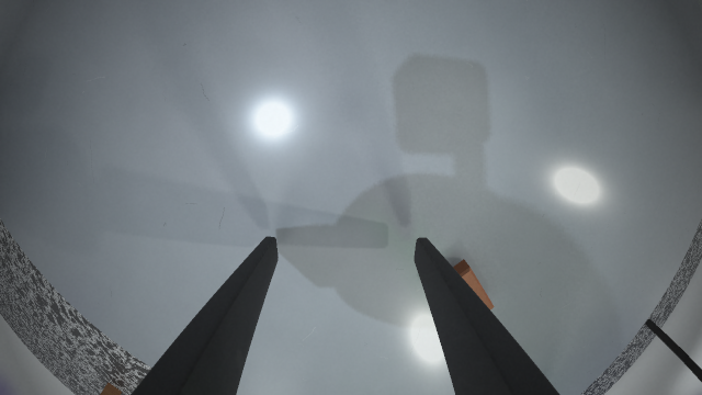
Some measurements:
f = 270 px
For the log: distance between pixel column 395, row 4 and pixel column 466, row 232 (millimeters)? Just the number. 128
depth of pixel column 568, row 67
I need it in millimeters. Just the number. 116
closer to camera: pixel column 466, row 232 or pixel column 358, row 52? pixel column 358, row 52
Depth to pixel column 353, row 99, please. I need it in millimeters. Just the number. 122
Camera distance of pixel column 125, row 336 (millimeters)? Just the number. 170
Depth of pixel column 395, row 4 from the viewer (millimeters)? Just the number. 108
